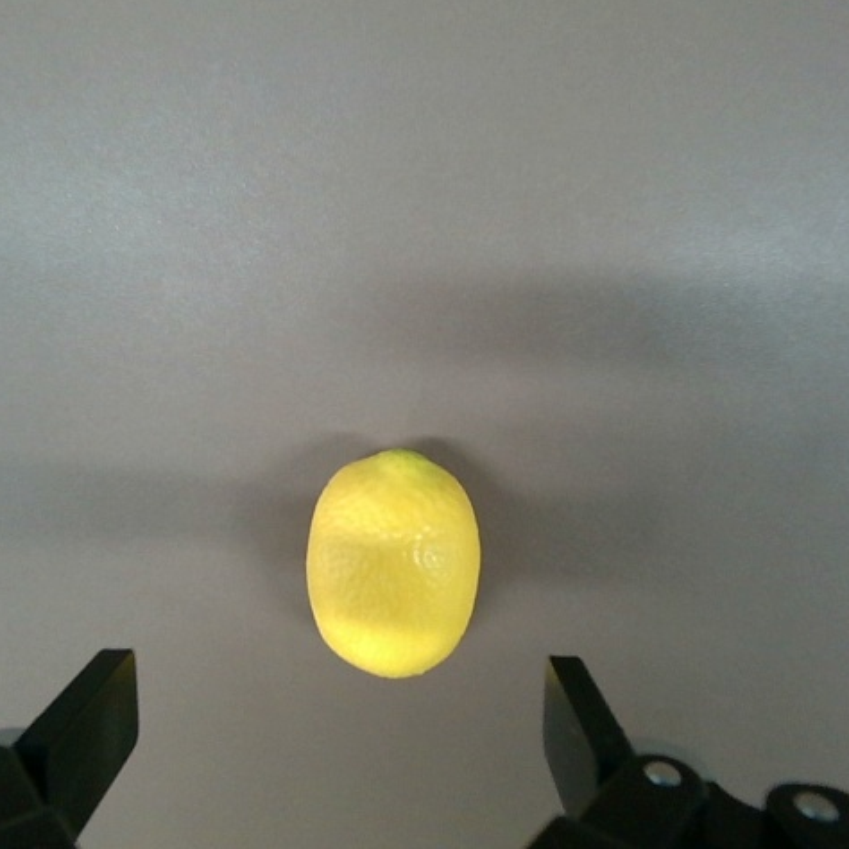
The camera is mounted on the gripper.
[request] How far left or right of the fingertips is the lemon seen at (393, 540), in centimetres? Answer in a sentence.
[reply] Measured left/right from the fingertips, the lemon seen at (393, 540) sits 1.3 centimetres right.
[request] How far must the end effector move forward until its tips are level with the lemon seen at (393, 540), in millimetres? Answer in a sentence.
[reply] The fingertips would draw even with the lemon seen at (393, 540) after a forward move of 64 millimetres.
